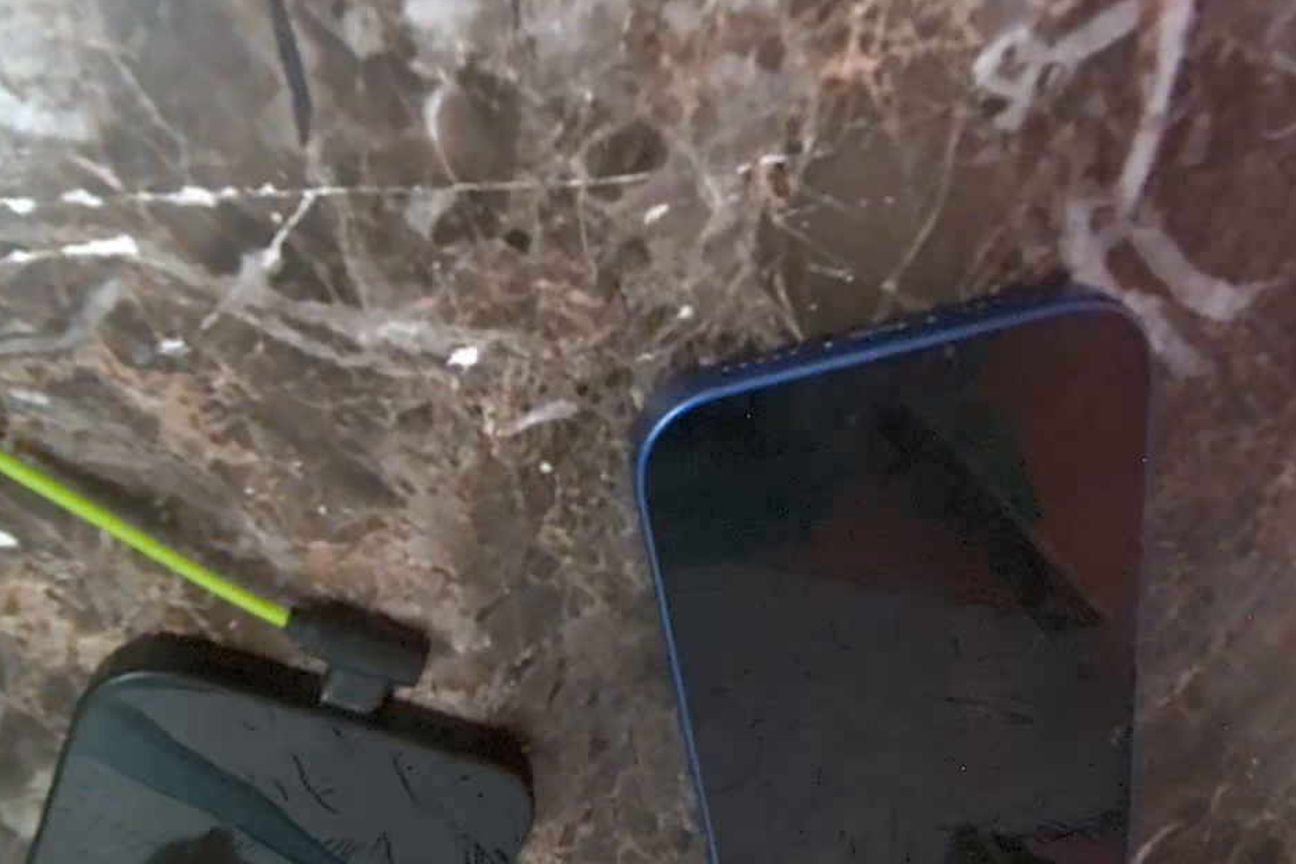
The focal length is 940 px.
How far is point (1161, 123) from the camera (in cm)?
11.8
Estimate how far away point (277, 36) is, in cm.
10.6
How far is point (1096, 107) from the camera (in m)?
0.12
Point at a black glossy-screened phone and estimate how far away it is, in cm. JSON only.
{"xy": [370, 813], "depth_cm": 14.6}
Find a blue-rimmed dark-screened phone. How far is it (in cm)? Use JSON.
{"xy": [889, 489], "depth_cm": 12.8}
